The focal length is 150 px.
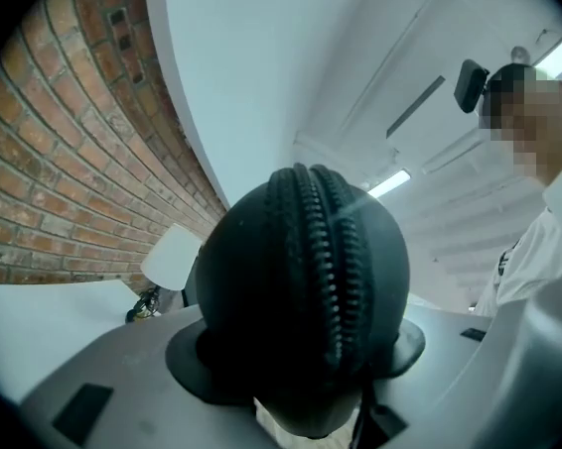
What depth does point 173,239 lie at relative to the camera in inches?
16.16

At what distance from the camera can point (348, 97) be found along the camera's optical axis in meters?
1.340

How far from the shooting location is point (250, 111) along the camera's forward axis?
2.130 ft

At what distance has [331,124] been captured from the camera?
1796mm

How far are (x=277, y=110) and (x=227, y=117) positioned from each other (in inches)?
21.27

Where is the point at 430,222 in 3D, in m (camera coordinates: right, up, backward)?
(3.265, 0.028, -2.402)

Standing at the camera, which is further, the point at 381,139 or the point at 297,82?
the point at 381,139

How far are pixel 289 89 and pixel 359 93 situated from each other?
106.6 centimetres

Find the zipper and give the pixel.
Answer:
[326, 255]

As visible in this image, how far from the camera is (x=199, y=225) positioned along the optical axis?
3.733 ft

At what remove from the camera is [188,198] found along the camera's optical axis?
0.834 m

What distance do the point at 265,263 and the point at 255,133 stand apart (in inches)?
39.71

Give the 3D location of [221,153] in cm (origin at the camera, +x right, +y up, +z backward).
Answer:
(-29.1, 34.4, -67.1)

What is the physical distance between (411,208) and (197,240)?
3.578 m

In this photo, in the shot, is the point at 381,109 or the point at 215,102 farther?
the point at 381,109

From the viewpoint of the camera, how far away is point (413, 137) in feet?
3.378

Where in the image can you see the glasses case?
[302, 295]

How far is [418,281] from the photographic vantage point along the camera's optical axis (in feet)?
10.742

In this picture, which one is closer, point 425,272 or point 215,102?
point 215,102
